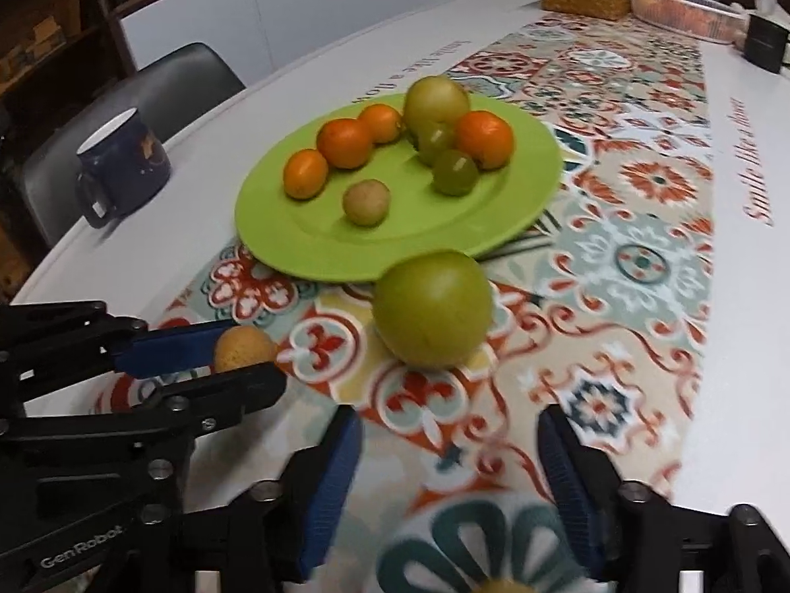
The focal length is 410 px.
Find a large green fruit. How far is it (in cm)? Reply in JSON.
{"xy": [434, 306], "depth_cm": 14.7}
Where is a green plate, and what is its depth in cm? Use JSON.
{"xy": [302, 238], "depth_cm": 22.2}
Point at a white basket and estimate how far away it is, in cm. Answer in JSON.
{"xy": [690, 14], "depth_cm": 52.3}
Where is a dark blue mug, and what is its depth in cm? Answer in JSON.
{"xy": [126, 169], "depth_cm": 27.4}
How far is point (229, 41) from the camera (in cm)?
80.1
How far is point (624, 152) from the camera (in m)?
0.277
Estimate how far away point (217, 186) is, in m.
0.304
